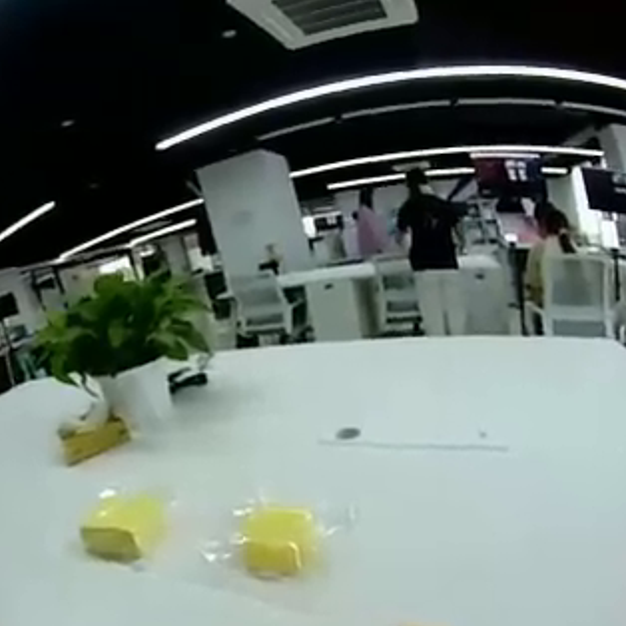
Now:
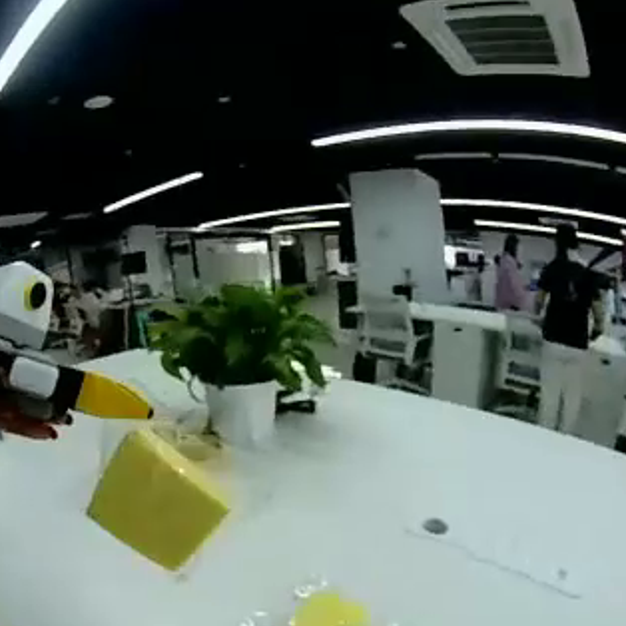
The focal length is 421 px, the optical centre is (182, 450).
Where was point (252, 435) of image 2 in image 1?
[153, 413]
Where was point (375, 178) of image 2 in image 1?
[223, 168]
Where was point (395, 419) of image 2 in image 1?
[287, 365]
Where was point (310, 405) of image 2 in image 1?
[201, 378]
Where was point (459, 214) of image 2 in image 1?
[311, 183]
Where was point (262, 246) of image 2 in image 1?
[124, 262]
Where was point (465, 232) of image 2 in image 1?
[319, 199]
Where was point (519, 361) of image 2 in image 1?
[395, 299]
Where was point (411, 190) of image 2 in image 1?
[260, 171]
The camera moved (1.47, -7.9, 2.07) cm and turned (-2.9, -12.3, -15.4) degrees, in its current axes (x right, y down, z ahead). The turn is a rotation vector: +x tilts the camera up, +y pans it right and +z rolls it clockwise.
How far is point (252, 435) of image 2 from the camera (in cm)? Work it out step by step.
Same point in image 1: (153, 413)
Lens distortion: small
Without the rotation = (153, 413) rotated by (2.9, 12.3, 15.4) degrees = (257, 397)
Disparity in y = 397 − 435 = -38 px
Pixels from centre = 397 − 450 = -53 px
Depth = (focal length × move down − pixels from centre × move ahead) / disparity = (421 × (-7.9) − (-53) × 2.07) / (-38) = (-3325.9 − (-109.71)) / (-38) = -3216.19 / (-38) = 84.6 cm
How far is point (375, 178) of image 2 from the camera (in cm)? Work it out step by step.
Same point in image 1: (223, 168)
Lens distortion: too large to triangulate
Depth ≈ 435.1 cm
